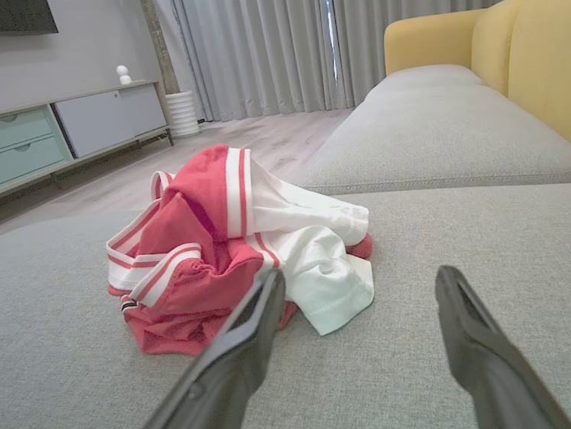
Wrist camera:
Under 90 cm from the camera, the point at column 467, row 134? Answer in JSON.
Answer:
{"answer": true}
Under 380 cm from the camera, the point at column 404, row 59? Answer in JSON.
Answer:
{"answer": true}
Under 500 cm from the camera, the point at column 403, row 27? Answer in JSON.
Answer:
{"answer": true}
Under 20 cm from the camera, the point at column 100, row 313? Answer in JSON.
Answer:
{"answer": false}
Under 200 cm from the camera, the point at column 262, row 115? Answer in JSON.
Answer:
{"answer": false}
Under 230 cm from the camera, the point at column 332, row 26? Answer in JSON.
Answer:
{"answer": false}
